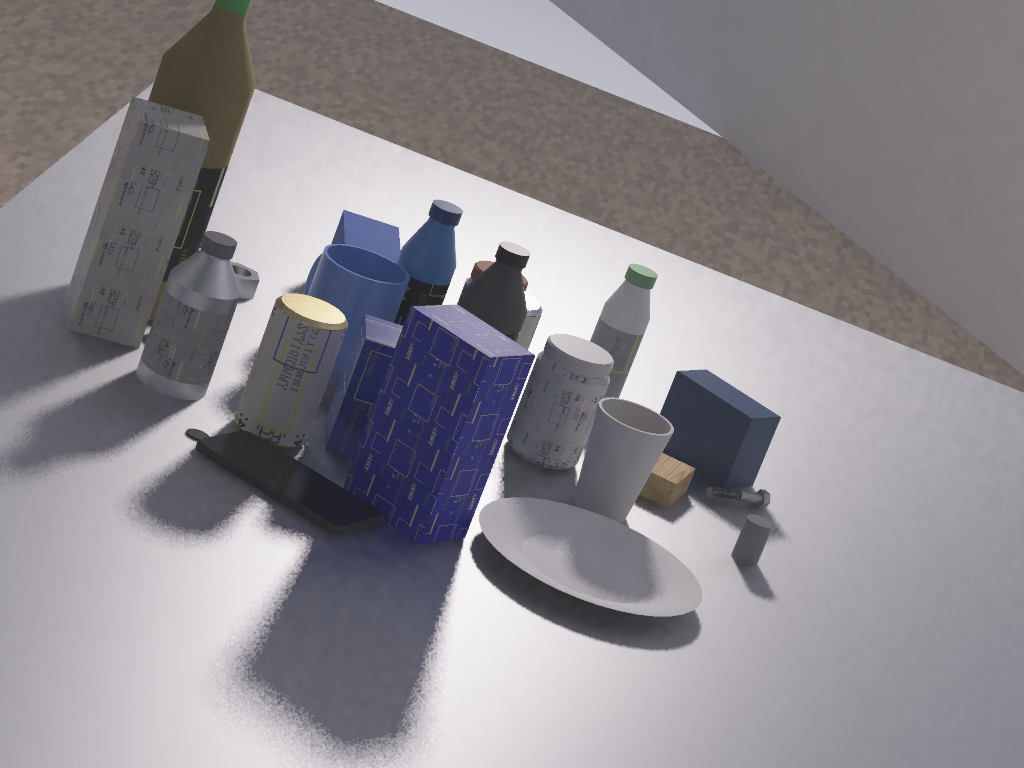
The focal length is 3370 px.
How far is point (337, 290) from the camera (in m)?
3.080
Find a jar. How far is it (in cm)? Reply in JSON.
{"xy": [560, 402], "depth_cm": 307.6}
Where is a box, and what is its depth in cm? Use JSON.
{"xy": [136, 222], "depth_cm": 296.9}
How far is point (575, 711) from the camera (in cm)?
263.3
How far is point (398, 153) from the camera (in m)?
3.875
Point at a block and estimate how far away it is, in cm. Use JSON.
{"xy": [667, 480], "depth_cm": 311.5}
